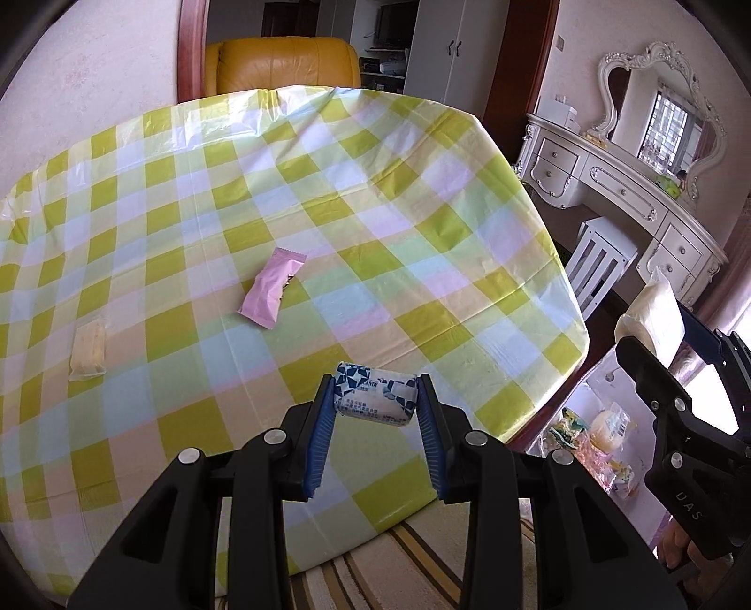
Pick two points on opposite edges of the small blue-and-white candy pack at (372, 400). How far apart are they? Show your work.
Real size ~ 2.1 cm
Opposite edges: (369, 419), (379, 369)
Size in pixels = sqrt((379 - 369)**2 + (419 - 369)**2) = 51 px
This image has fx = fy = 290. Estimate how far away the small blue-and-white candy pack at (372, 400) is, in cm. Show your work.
Distance from the camera = focal length * real size / size in pixels = 290 * 2.1 / 51 = 11.9 cm
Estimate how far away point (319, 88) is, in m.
0.444
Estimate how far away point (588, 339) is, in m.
0.286
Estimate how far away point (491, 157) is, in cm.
31.7
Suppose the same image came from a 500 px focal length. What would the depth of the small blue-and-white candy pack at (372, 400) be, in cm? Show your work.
Distance from the camera = focal length * real size / size in pixels = 500 * 2.1 / 51 = 20.6 cm
